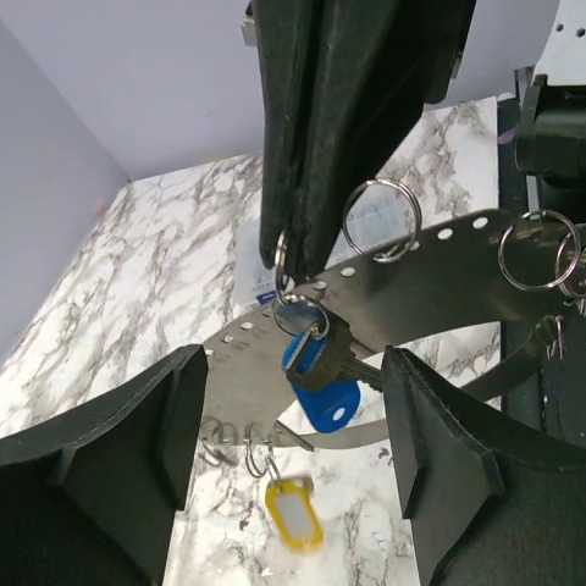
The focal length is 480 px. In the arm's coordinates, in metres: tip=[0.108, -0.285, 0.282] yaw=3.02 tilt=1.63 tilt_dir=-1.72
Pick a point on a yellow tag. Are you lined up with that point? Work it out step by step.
Yellow tag: at (296, 536)
Going straight down, the gripper lands at: (313, 385)
Gap right in the image ≈ -0.120 m
Gap up in the image ≈ 0.039 m (measured in the arm's xy plane; from this camera angle, the point appears below the landing spot)
Image right, in the arm's axes = (cos(yaw), sin(yaw)) = (cos(3.02), sin(3.02)) = (-0.993, 0.121)
Image up, in the arm's axes = (-sin(yaw), cos(yaw)) = (-0.121, -0.993)
Move = gap right × image right + gap up × image up = -0.120 × (-0.993, 0.121) + 0.039 × (-0.121, -0.993) = (0.114, -0.053) m
Target = tip + move = (0.108, -0.285) + (0.114, -0.053) = (0.222, -0.338) m
Distance to move = √(0.114² + (-0.053)²) = 0.126 m
Lined up (within 0.02 m)? 0.126 ≥ 0.02, so no
